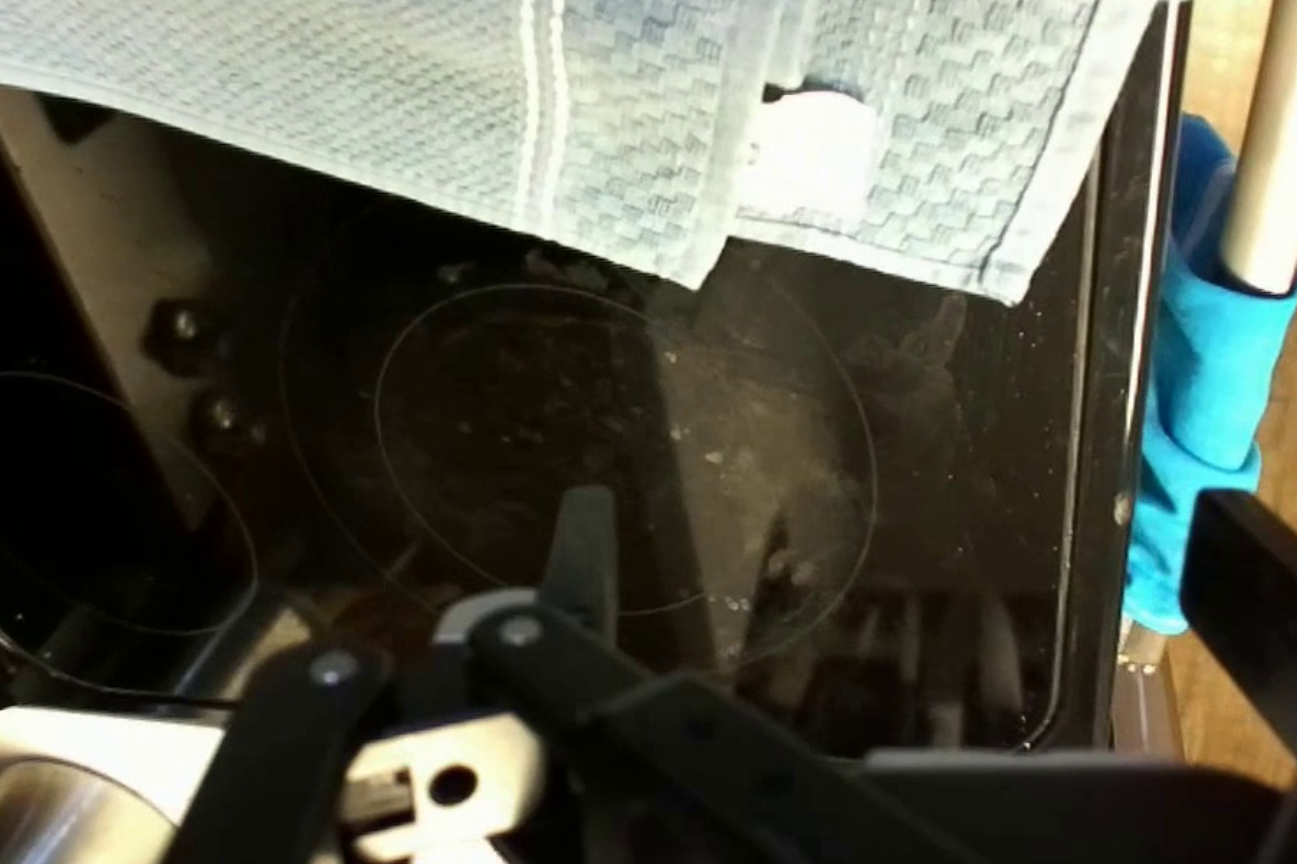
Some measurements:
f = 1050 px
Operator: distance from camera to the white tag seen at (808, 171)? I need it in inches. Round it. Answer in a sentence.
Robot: The white tag seen at (808, 171) sits about 12 inches away.
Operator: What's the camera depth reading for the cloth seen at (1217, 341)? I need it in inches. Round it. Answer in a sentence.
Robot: Its depth is about 15 inches.
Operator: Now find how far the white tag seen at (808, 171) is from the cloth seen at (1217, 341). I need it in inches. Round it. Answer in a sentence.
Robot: My estimate is 7 inches.
